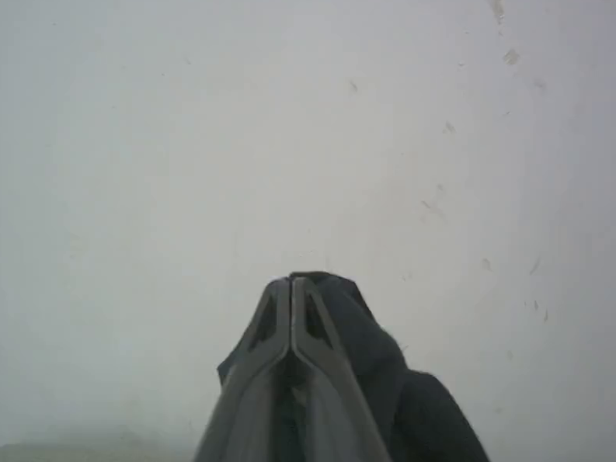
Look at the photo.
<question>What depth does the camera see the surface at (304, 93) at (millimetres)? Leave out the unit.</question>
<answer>452</answer>
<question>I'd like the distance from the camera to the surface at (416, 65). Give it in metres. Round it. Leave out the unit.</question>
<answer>0.44</answer>
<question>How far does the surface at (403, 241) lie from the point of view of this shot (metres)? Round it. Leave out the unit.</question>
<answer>0.48</answer>
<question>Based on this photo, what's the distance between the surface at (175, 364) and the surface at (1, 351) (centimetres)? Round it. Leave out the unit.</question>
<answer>26</answer>
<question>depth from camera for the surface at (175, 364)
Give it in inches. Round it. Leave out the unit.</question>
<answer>21</answer>
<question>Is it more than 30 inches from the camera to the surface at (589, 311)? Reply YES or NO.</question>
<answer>NO</answer>
